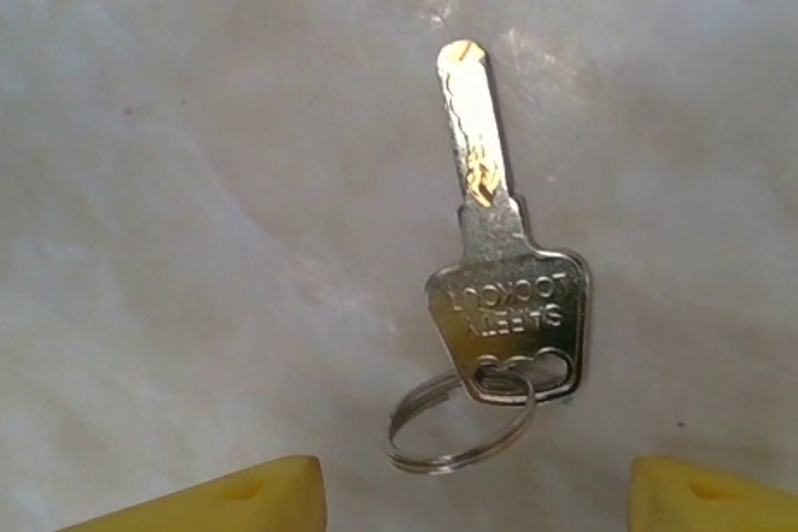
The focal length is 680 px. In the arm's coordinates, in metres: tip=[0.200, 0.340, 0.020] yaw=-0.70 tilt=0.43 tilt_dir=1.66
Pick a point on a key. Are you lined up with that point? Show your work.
Key: pixel (509, 309)
Going straight down, the gripper lands at: (500, 451)
Offset right in the picture ≈ 0.002 m
Offset up in the picture ≈ 0.024 m
Picture right, in the arm's axes = (cos(yaw), sin(yaw)) = (cos(-0.70), sin(-0.70)) = (0.765, -0.644)
Picture up, in the arm's axes = (-sin(yaw), cos(yaw)) = (0.644, 0.765)
Move = offset right × picture right + offset up × picture up = 0.002 × (0.765, -0.644) + 0.024 × (0.644, 0.765) = (0.017, 0.017) m
Target = tip + move = (0.200, 0.340) + (0.017, 0.017) = (0.217, 0.357) m
Length of the move = √(0.017² + 0.017²) = 0.024 m
Lined up (within 0.02 m)? 0.024 ≥ 0.02, so no
